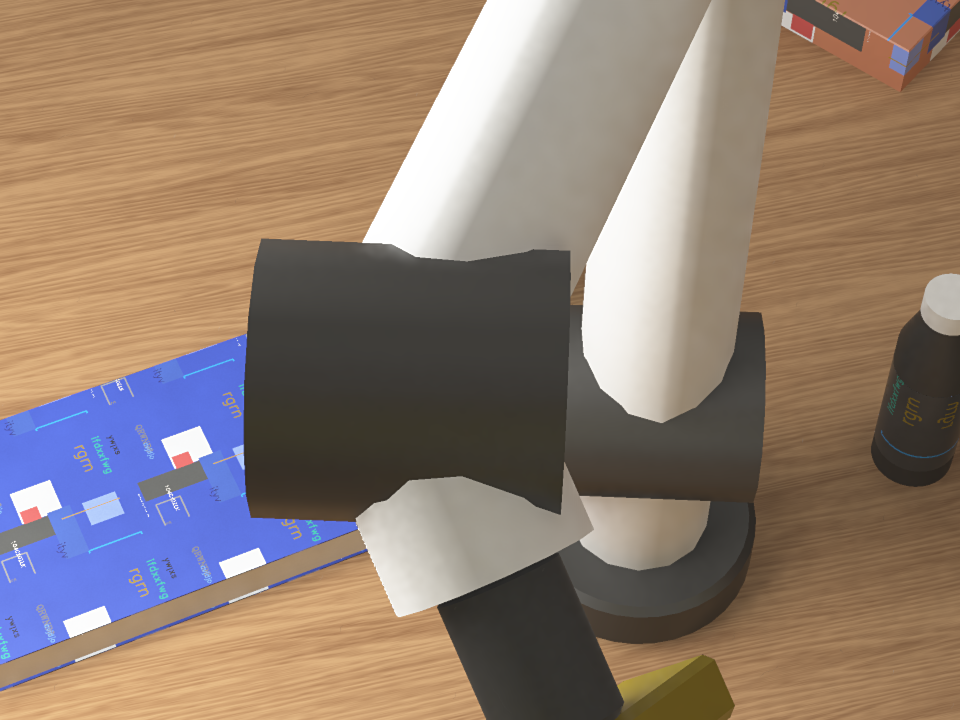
From the viewpoint, the bottle at pixel (923, 392) is farther than the surface at (505, 497) by approximately 0.49 m.
Judging by eye, the surface at (777, 428) is 1.39 m from the camera.
Of the pair the surface at (743, 157) and the surface at (845, 649), the one farther out is the surface at (845, 649).
The z-distance from the camera to the surface at (766, 12) is 1.01 m.
